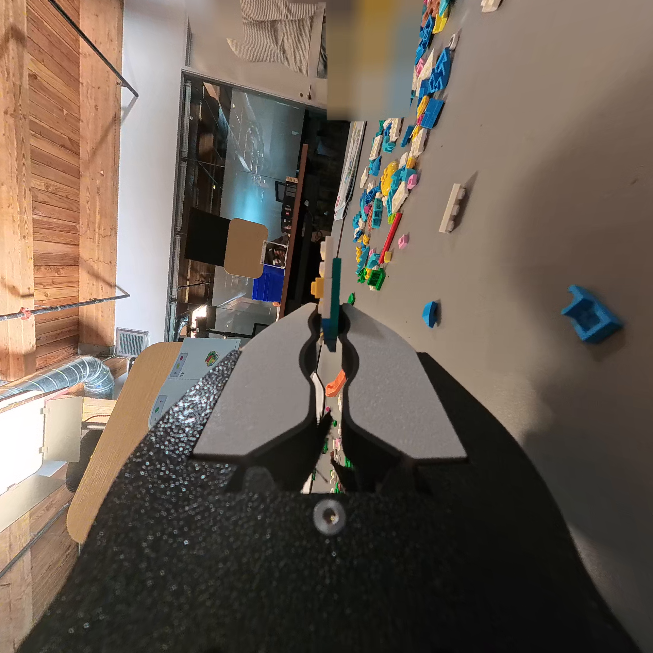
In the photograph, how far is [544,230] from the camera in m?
0.10

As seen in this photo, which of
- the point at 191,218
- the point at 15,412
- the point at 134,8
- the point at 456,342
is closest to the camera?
the point at 456,342

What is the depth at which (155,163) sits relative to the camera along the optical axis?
3.46 meters

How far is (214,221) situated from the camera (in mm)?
1610

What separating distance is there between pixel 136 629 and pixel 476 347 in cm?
12.8

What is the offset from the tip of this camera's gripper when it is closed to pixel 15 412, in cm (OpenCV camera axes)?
(-60.1, 17.6, 38.6)

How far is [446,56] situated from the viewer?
7.17 inches

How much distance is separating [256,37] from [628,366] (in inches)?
93.73

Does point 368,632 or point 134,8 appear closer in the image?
point 368,632

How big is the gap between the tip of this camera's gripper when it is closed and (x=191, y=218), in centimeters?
169.3

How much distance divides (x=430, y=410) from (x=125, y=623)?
70 millimetres

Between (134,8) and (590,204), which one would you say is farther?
(134,8)

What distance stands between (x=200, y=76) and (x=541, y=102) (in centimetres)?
463.1

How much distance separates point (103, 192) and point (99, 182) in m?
0.11

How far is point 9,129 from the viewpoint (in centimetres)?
215.4

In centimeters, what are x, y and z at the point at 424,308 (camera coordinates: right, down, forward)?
(5.7, -1.1, 16.0)

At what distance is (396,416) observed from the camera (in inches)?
2.87

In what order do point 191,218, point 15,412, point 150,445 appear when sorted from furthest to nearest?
point 191,218, point 15,412, point 150,445

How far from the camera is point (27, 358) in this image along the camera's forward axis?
2546mm

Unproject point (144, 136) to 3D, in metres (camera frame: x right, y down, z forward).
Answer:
(-2.249, -2.342, 3.377)

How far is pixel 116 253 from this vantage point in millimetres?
3543

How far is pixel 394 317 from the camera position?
0.21 metres

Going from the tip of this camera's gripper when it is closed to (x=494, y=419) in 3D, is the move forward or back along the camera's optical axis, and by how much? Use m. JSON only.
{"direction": "back", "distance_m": 0.072}

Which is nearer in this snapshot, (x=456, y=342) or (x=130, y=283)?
(x=456, y=342)

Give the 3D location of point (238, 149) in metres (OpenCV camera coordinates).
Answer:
(-1.151, -2.312, 3.586)

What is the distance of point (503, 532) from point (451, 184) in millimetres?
168

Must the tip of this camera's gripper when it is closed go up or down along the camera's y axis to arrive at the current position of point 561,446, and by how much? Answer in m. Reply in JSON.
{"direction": "down", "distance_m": 0.044}
